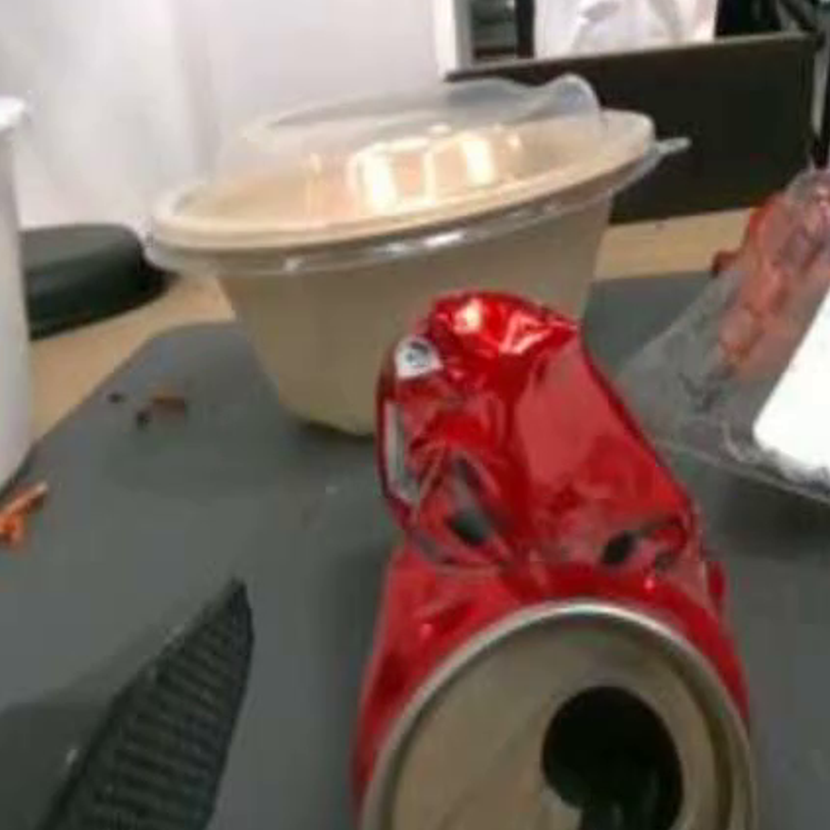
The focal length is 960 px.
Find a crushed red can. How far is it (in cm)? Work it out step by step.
Pixel: (552, 760)
Edges: (365, 674), (735, 652)
Size in the image = √((735 − 365)² + (674 − 652)²) = 371 px
Physical size ≈ 4.8 cm
Depth = focal length × physical size ÷ size in the image = 960 × 4.8 ÷ 371 = 12.4 cm
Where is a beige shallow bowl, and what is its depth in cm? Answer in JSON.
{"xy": [322, 279], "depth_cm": 28.8}
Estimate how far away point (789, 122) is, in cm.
60.8
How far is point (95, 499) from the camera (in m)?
0.312
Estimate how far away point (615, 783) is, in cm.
13.0
